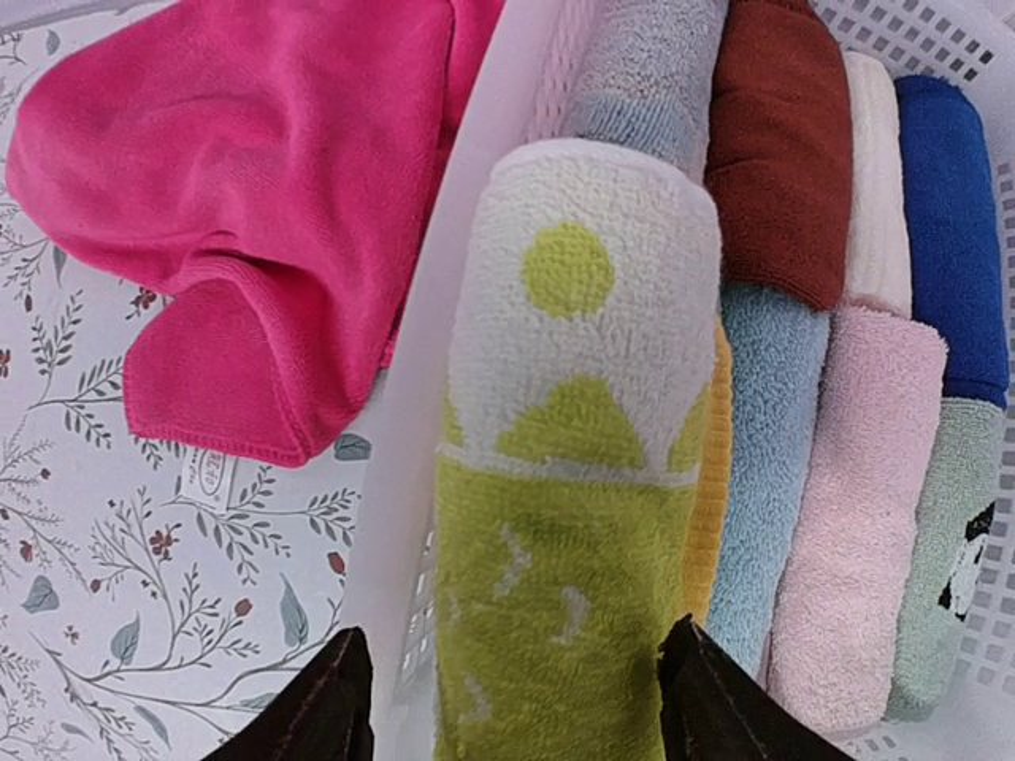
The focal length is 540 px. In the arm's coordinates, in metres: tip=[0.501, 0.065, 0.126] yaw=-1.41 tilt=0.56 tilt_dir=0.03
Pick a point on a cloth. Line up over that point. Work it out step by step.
Cloth: at (879, 405)
Spot straight below the gripper: (517, 653)
Gap right in the picture ≈ 0.132 m
Gap up in the picture ≈ 0.045 m
Picture right, in the arm's axes = (cos(yaw), sin(yaw)) = (cos(-1.41), sin(-1.41)) = (0.160, -0.987)
Picture up, in the arm's axes = (-sin(yaw), cos(yaw)) = (0.987, 0.160)
Move = gap right × picture right + gap up × picture up = 0.132 × (0.160, -0.987) + 0.045 × (0.987, 0.160) = (0.066, -0.123) m
Goal = tip + move = (0.501, 0.065) + (0.066, -0.123) = (0.567, -0.058) m
Distance to move = √(0.066² + (-0.123)²) = 0.140 m
Lined up before moving (within 0.02 m)? 0.140 ≥ 0.02, so no
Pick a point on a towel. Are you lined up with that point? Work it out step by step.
Towel: at (568, 463)
Spot straight below the gripper: (517, 653)
Gap right in the picture ≈ 0.008 m
Gap up in the picture ≈ 0.037 m
Picture right, in the arm's axes = (cos(yaw), sin(yaw)) = (cos(-1.41), sin(-1.41)) = (0.160, -0.987)
Picture up, in the arm's axes = (-sin(yaw), cos(yaw)) = (0.987, 0.160)
Move = gap right × picture right + gap up × picture up = 0.008 × (0.160, -0.987) + 0.037 × (0.987, 0.160) = (0.038, -0.002) m
Goal = tip + move = (0.501, 0.065) + (0.038, -0.002) = (0.539, 0.063) m
Distance to move = √(0.038² + (-0.002)²) = 0.038 m
Lined up (within 0.02 m)? 0.038 ≥ 0.02, so no
